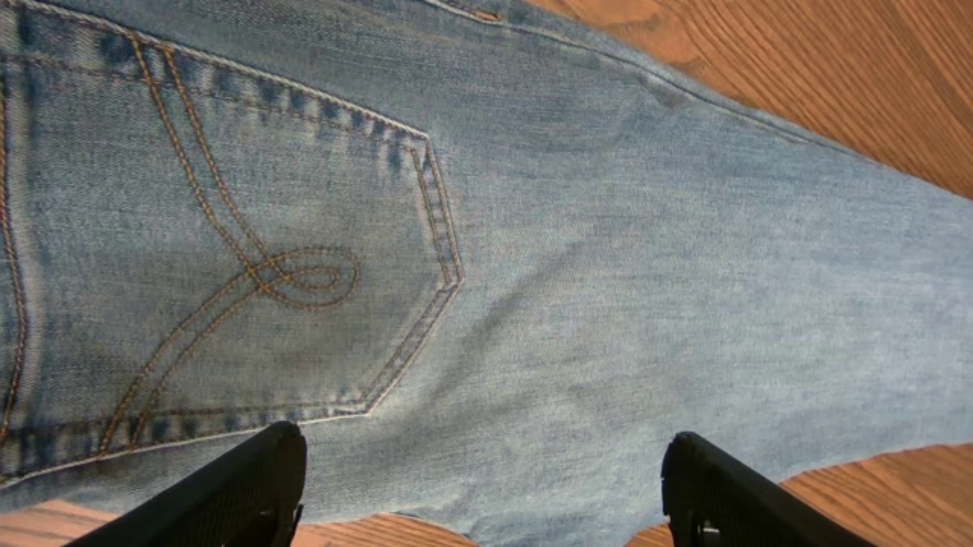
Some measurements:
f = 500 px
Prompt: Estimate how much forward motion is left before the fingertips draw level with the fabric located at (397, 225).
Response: 12.0 centimeters.

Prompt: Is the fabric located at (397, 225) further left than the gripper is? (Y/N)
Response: Y.

